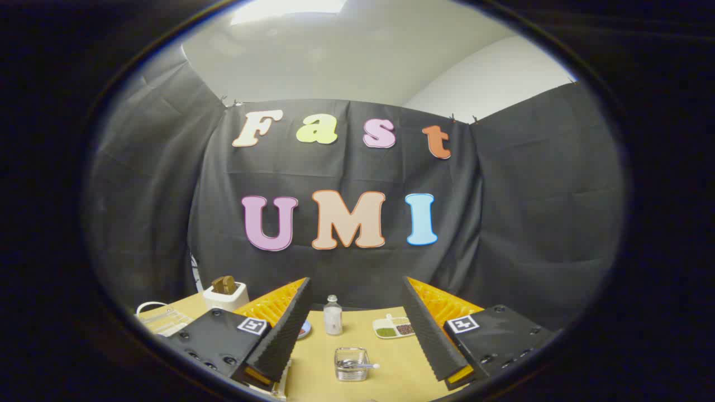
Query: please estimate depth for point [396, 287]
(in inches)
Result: Roughly 32.5 in
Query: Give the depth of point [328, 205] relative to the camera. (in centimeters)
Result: Roughly 85.9 cm
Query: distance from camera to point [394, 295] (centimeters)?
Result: Roughly 81.6 cm
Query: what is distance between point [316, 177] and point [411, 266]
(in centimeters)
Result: Roughly 69.6 cm
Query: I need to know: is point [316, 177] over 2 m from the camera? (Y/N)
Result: N
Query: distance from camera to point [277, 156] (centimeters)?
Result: Roughly 87.0 cm
